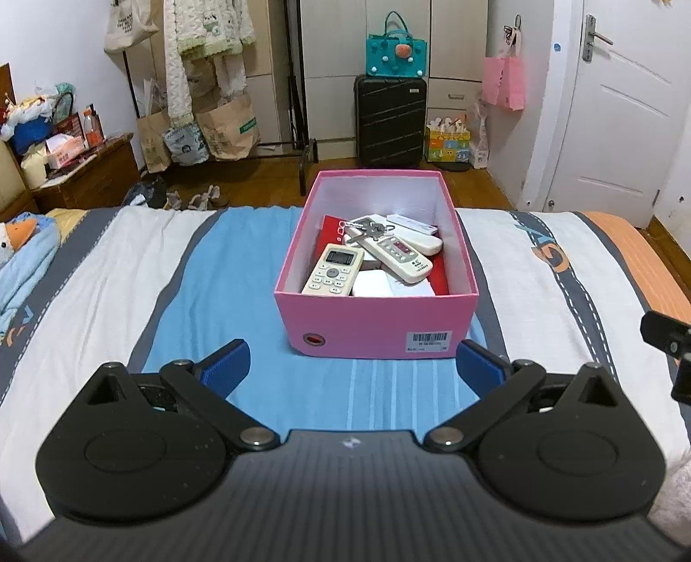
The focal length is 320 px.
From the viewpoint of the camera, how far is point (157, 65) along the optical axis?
4.560 ft

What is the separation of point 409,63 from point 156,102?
1.378m

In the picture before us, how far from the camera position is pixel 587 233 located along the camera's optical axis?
0.543 m

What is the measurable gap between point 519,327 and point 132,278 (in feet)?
2.070

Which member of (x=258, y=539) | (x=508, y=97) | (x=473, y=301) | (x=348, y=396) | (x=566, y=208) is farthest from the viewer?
(x=566, y=208)

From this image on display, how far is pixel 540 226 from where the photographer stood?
565 millimetres

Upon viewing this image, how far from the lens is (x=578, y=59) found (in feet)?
2.862

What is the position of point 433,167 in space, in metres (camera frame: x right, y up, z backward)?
(0.496, 0.600, -1.787)

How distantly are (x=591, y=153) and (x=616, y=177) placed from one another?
0.858ft

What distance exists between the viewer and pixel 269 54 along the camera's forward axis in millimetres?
1449

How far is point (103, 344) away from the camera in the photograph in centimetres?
38.3

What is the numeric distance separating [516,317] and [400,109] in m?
1.387

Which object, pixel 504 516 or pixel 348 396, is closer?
pixel 504 516

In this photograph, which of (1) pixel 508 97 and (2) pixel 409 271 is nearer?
(2) pixel 409 271

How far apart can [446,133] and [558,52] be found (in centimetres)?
86.1

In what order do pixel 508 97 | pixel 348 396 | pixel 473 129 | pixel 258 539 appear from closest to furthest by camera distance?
pixel 258 539 → pixel 348 396 → pixel 508 97 → pixel 473 129

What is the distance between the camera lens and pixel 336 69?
1.470 meters

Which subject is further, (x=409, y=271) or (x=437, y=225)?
(x=437, y=225)

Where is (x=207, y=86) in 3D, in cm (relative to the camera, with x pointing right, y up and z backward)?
(-79.2, 102.2, -146.8)

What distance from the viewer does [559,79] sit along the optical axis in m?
0.962

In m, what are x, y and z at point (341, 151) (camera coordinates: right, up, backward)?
(-0.041, 0.692, -1.812)

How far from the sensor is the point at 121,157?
0.987m

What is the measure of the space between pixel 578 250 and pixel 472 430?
23.87 inches
